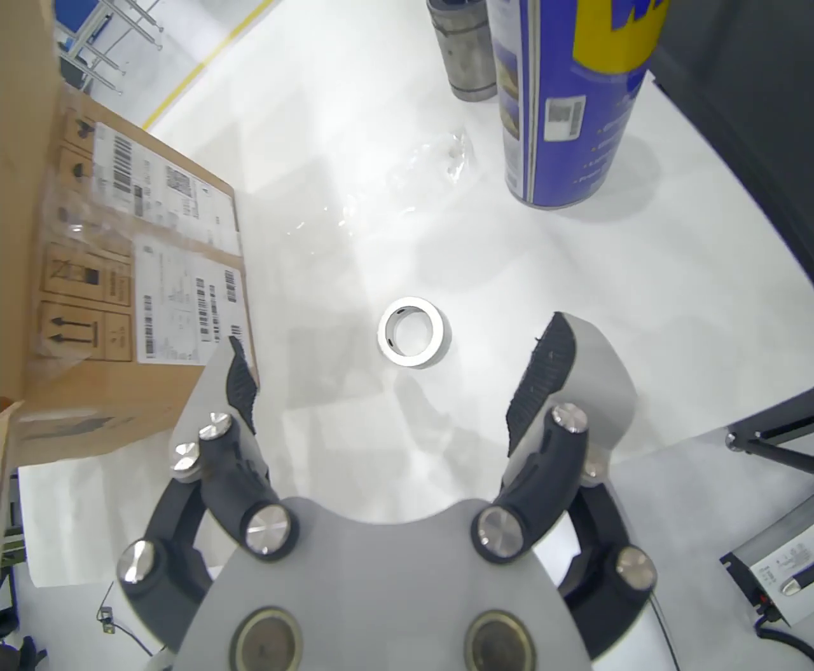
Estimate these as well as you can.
> Estimate the tape roll's real width, not how big it looks in the image.
5.2 cm
> How far from the metal cylinder at (462,21) is the tape roll at (399,308)?
18.4 cm
> What's the depth to the tape roll?
22.1 cm
